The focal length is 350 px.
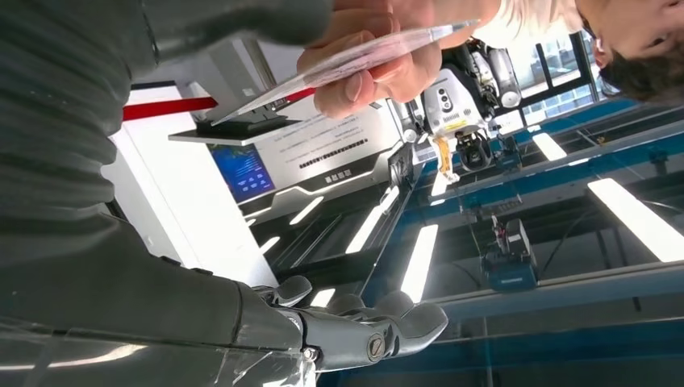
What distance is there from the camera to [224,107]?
132.7cm
